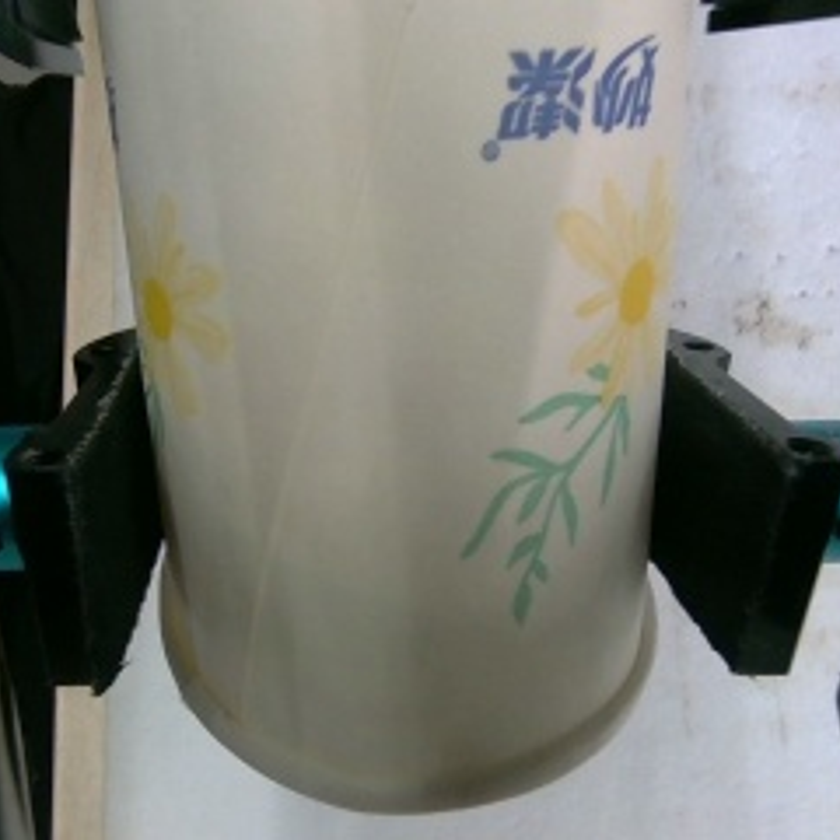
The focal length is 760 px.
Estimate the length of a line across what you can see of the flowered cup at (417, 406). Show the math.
Real size ≈ 5.6 cm
Endpoints: (148, 406), (659, 406)
Apparent size = 659 - 148 = 511 px
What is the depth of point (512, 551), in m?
0.078
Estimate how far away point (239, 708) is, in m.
0.090
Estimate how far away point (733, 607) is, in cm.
8.2
